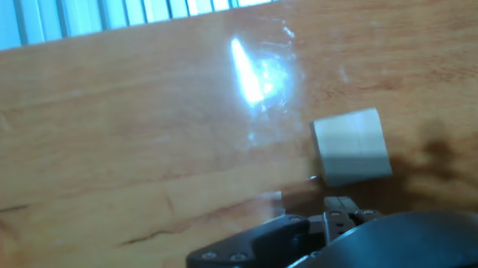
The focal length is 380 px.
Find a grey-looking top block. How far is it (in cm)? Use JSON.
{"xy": [348, 134], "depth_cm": 34.3}
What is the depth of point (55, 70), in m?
0.407
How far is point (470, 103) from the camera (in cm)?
39.9
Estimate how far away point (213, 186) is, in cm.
40.4
